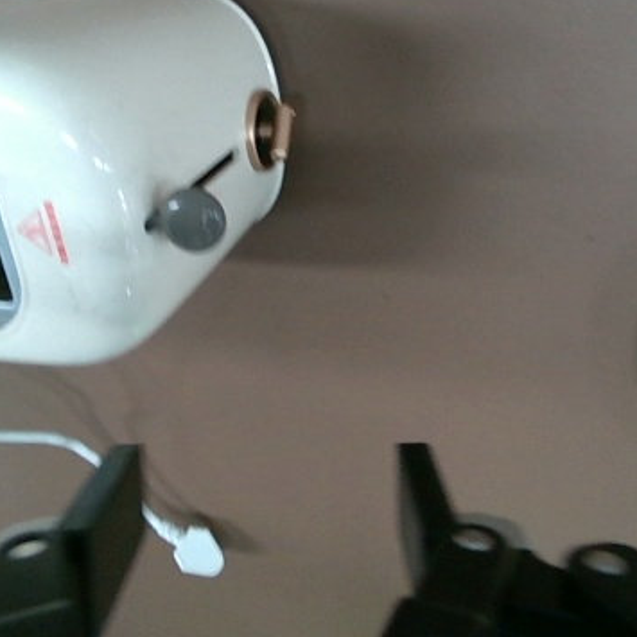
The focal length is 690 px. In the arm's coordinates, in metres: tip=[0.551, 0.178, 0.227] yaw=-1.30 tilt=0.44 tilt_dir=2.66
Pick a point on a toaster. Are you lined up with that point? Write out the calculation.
Toaster: at (117, 113)
Spot straight below the gripper: (437, 136)
Offset right in the image ≈ -0.088 m
Offset up in the image ≈ 0.048 m
Image right, in the arm's axes = (cos(yaw), sin(yaw)) = (cos(-1.30), sin(-1.30)) = (0.267, -0.964)
Image up, in the arm's axes = (-sin(yaw), cos(yaw)) = (0.964, 0.267)
Move = offset right * image right + offset up * image up = -0.088 * (0.267, -0.964) + 0.048 * (0.964, 0.267) = (0.023, 0.098) m
Goal = tip + move = (0.551, 0.178) + (0.023, 0.098) = (0.574, 0.276) m
Distance to move = sqrt(0.023^2 + 0.098^2) = 0.101 m
Lined up (within 0.02 m)? 0.101 >= 0.02, so no
